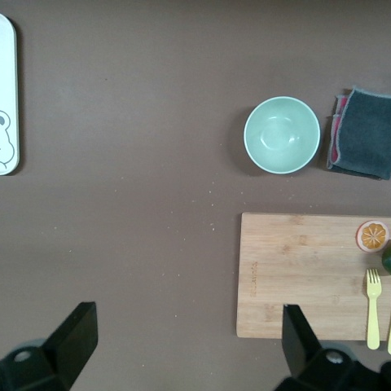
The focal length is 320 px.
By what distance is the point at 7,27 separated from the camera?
21.08 inches

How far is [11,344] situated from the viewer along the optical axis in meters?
0.633

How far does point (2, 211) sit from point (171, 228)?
31.0cm

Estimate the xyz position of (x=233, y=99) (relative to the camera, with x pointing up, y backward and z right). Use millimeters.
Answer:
(164, -538, 67)

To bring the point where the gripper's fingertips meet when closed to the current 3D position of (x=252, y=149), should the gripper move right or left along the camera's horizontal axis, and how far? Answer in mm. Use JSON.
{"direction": "right", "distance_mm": 95}

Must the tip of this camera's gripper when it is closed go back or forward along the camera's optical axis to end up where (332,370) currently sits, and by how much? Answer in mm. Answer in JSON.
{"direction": "back", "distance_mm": 68}

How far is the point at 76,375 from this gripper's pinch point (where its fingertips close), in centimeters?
6.0

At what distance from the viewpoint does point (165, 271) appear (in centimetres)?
59.2

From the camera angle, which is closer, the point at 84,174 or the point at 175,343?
the point at 84,174

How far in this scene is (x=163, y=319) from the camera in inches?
23.89

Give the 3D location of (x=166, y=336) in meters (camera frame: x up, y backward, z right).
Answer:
(-0.272, -0.611, -0.056)

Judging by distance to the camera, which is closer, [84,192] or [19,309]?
[84,192]

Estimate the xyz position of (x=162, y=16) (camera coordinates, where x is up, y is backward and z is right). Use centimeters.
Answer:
(29.7, -52.5, -5.4)

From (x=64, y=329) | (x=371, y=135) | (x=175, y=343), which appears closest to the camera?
(x=64, y=329)

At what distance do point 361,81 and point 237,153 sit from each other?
243mm

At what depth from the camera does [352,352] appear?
589 millimetres

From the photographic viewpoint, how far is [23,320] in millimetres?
623

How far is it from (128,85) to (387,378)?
1.786 ft

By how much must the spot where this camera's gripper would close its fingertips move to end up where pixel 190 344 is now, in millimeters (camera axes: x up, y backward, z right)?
(-231, -447, -7)

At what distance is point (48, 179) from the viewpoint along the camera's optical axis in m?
0.579

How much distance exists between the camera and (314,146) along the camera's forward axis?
1.606 feet

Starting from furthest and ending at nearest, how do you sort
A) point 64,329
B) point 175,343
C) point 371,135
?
1. point 175,343
2. point 371,135
3. point 64,329

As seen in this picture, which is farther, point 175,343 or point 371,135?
point 175,343

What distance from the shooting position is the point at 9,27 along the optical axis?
0.535 m

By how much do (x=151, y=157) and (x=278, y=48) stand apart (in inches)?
11.22

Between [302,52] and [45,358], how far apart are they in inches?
21.87

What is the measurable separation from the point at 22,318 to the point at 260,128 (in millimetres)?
571
